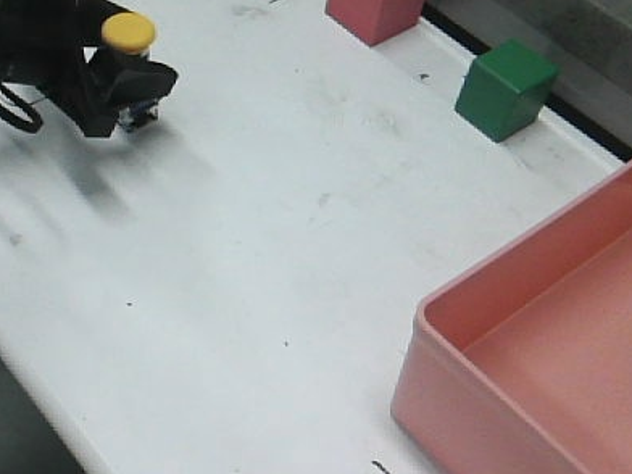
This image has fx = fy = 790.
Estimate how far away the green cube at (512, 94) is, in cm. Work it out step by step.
Real size: about 6.3 cm
Edges: (469, 73), (541, 109)
Apparent size = sqrt((541 - 469)^2 + (109 - 73)^2) = 80 px
Distance = focal length * real size / apparent size = 790 * 6.3 / 80 = 62.2 cm
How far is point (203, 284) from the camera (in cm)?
53.2
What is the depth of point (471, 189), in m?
0.596
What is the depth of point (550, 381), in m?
0.501
